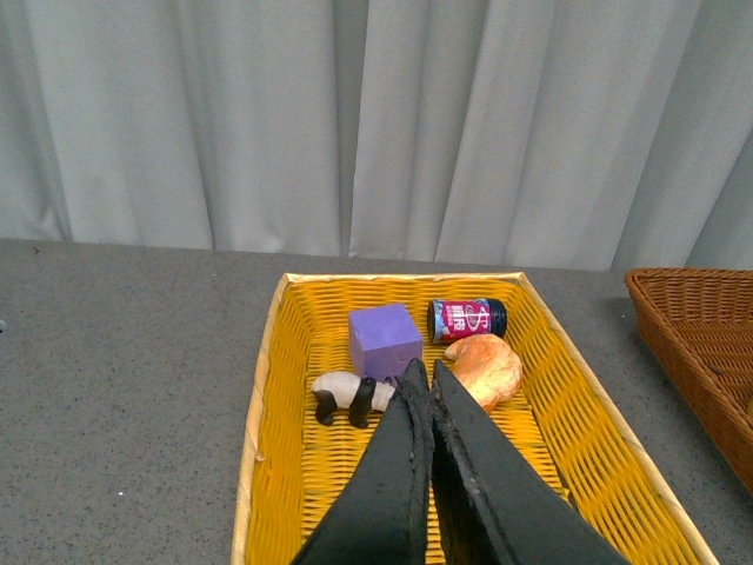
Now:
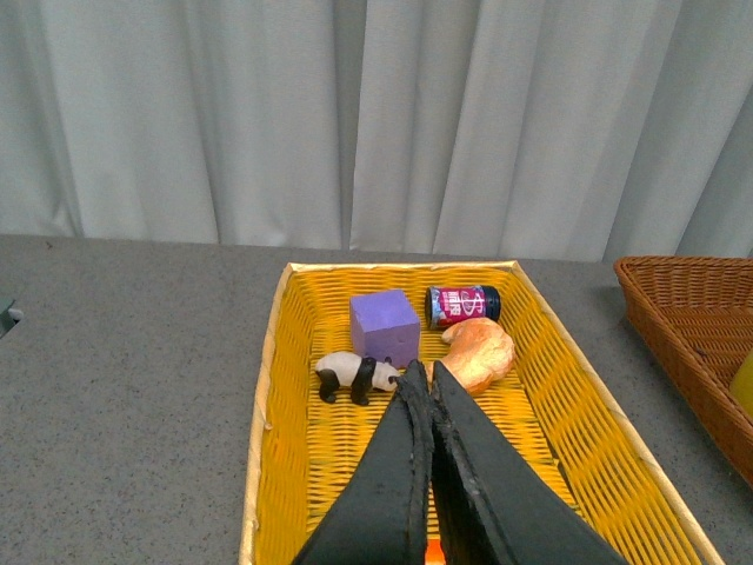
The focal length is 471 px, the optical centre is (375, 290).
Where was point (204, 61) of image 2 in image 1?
[197, 60]
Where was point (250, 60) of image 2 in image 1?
[245, 59]
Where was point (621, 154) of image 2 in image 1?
[633, 161]
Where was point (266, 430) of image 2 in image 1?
[257, 462]
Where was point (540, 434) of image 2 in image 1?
[549, 461]
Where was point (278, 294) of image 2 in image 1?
[273, 307]
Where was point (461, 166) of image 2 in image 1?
[466, 172]
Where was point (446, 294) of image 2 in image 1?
[450, 308]
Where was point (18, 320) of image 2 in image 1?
[1, 331]
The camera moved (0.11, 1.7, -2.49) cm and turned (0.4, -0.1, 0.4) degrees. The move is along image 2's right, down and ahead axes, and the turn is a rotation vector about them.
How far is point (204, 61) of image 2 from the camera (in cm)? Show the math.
Match in image 1: (197, 60)
Lens distortion: small
With the camera's turn undone = (197, 60) rotated by (-0.4, 0.1, -0.4) degrees = (197, 65)
Shift in x = 197 - 204 = -7 px, too small to triangulate
Estimated depth ≈ 58.0 cm
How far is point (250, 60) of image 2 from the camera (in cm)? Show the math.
Match in image 1: (245, 59)
Lens distortion: small
With the camera's turn undone = (245, 59) rotated by (-0.4, 0.1, -0.4) degrees = (245, 64)
Shift in x = 245 - 250 = -5 px, too small to triangulate
Estimated depth ≈ 56.6 cm
